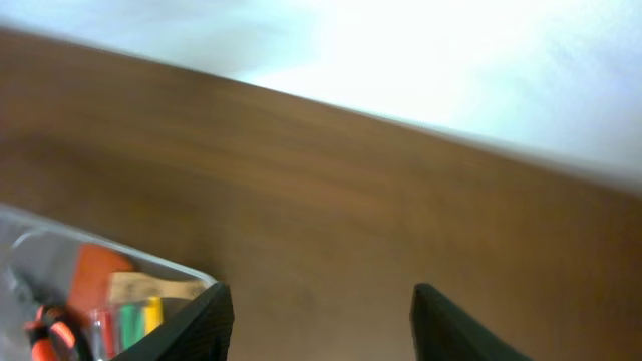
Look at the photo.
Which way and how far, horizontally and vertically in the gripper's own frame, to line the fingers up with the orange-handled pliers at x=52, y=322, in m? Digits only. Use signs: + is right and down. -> [-0.312, 0.238]
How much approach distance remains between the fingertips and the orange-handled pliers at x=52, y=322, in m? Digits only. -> 0.200
